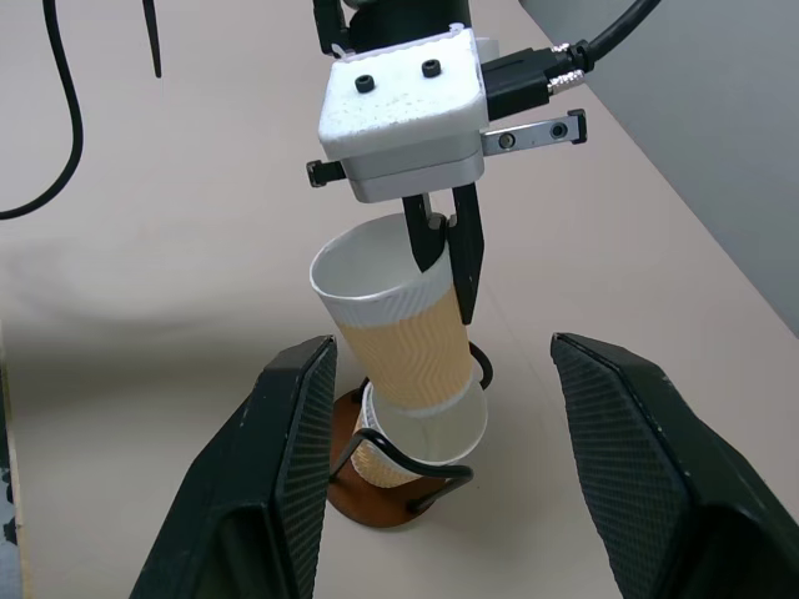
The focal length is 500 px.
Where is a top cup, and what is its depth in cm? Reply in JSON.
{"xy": [395, 312], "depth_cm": 21.2}
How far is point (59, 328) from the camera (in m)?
0.368
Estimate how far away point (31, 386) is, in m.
0.343
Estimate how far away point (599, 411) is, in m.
0.082
